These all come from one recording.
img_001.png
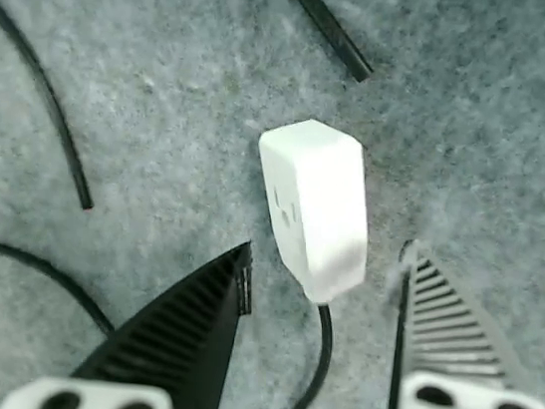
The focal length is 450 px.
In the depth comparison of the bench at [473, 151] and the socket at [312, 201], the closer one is the socket.
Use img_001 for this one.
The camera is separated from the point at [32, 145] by 16 centimetres.
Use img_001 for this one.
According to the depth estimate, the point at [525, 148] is 14 centimetres from the camera.
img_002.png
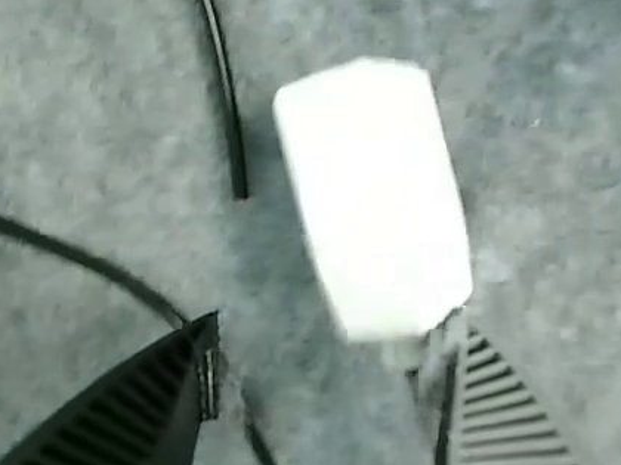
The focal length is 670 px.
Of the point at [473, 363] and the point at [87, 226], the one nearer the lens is the point at [473, 363].
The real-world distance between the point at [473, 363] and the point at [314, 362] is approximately 6 centimetres.
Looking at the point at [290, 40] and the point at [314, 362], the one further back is the point at [314, 362].
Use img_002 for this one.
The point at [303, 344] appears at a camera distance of 16 centimetres.
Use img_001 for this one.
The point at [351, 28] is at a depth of 13 centimetres.
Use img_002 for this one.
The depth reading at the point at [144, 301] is 16 centimetres.
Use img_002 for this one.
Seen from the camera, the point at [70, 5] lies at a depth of 14 centimetres.
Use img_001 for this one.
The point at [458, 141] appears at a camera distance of 14 centimetres.
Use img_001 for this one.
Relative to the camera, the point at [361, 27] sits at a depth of 13 centimetres.
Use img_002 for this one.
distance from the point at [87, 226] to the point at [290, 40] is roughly 6 centimetres
